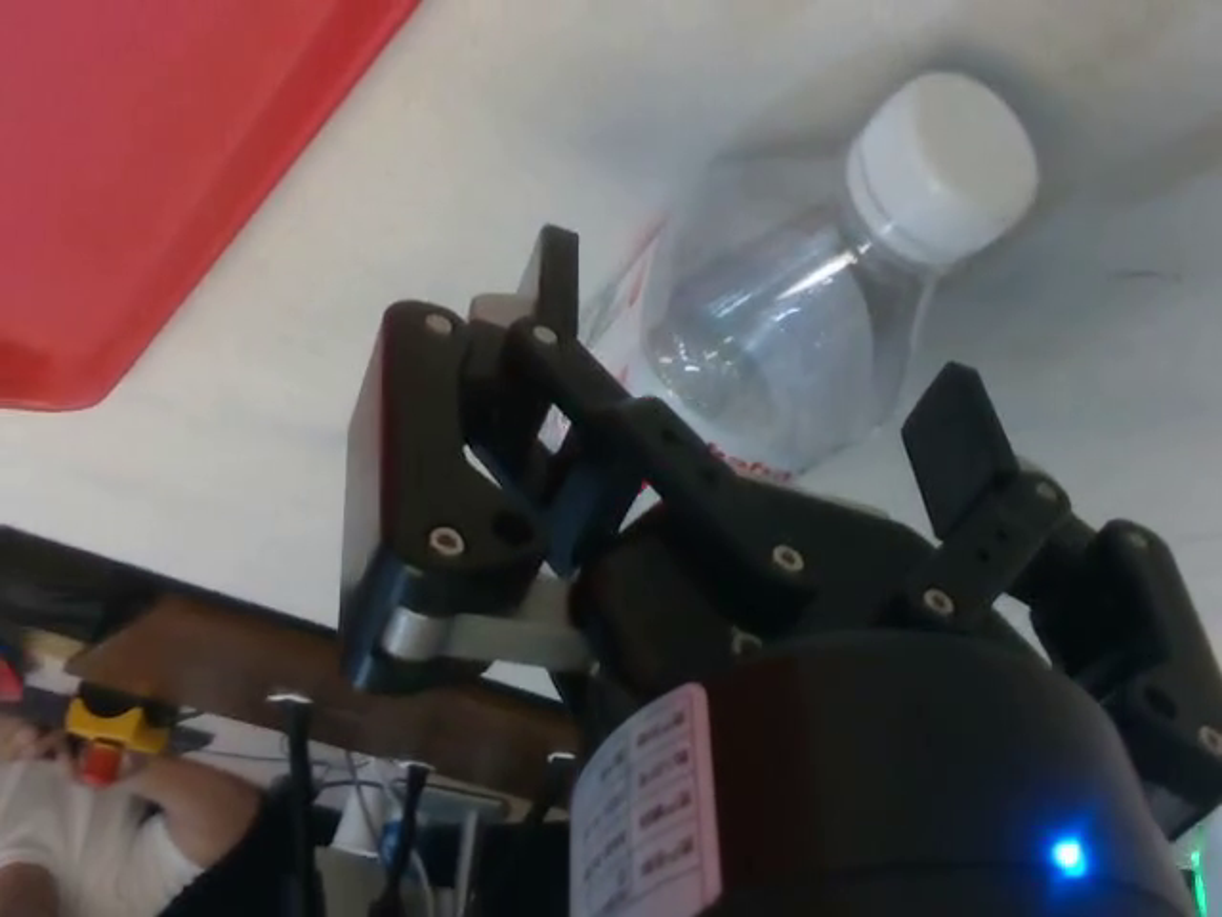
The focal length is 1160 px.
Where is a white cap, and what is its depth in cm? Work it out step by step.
Pixel: (946, 163)
Edges: (877, 235), (1007, 105)
Size in the image = √((1007 - 877)² + (235 - 105)²) = 184 px
Actual size ≈ 3.4 cm
Distance = focal length · actual size / size in the image = 1160 · 3.4 / 184 = 21.4 cm
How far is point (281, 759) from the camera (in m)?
1.56
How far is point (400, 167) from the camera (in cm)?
29.0
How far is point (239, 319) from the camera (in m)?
0.37
